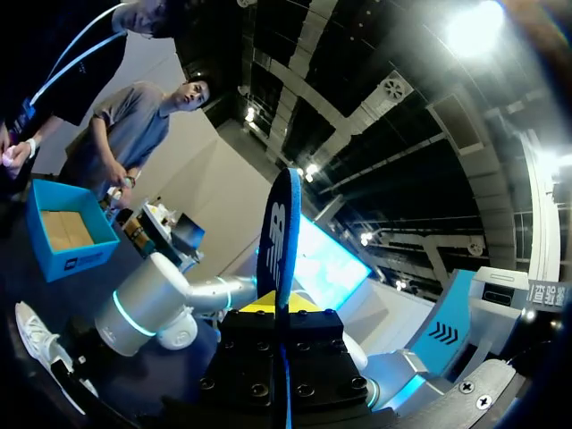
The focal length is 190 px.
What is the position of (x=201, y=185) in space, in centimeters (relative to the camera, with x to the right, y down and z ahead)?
(-108.7, -43.6, 228.2)

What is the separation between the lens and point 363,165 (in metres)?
4.537

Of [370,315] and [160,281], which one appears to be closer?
[160,281]

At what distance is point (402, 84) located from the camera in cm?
208.1

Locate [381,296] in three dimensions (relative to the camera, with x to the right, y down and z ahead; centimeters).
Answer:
(140.9, 113.2, 234.3)

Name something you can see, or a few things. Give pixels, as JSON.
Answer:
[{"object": "insole", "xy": [279, 241]}]

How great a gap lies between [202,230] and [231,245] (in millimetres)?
422

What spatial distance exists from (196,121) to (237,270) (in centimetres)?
200.7

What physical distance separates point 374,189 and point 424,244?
2.307 meters

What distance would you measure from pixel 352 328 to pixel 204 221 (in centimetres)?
244.8

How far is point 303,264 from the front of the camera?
71.71 inches

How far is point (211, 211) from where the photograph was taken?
2239 millimetres

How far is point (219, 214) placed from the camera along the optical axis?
2.245 meters

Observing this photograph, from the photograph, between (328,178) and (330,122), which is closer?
(330,122)

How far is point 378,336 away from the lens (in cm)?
208.1

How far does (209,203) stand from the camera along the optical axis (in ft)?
7.398

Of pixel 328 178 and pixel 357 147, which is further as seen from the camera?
pixel 328 178

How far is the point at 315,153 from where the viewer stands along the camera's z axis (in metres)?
5.409
